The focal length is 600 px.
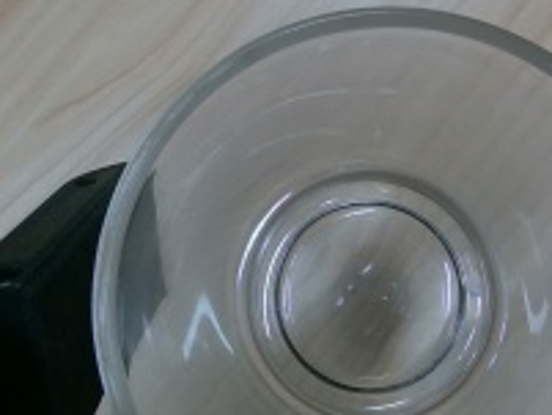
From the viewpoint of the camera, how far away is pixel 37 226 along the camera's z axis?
8.2 centimetres

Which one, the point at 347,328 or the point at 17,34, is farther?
the point at 17,34

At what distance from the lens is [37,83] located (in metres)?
0.214

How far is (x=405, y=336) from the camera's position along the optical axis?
172 millimetres

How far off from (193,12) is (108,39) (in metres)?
0.032

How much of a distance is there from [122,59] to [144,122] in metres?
0.025

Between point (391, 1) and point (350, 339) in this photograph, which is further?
point (391, 1)

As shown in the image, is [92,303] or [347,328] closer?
[92,303]

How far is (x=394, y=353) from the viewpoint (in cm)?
17.2

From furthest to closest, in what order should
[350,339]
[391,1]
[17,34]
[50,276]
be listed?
[17,34], [391,1], [350,339], [50,276]

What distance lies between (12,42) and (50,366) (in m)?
0.178

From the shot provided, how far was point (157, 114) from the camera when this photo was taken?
20.5cm

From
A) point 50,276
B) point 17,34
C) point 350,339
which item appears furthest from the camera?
point 17,34

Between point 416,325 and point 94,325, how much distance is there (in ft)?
0.367

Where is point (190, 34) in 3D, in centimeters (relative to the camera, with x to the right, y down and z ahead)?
(-2.9, -6.0, 20.8)

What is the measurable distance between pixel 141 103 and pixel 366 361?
0.113m

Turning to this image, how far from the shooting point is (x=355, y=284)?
0.175 metres

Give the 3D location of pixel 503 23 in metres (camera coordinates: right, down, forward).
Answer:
(0.076, -0.061, 0.190)

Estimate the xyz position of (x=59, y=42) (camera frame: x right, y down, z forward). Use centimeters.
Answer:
(-7.7, -5.9, 21.5)

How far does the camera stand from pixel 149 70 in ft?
0.682

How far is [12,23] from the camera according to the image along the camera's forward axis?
8.65 inches

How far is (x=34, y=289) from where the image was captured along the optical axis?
2.75 inches
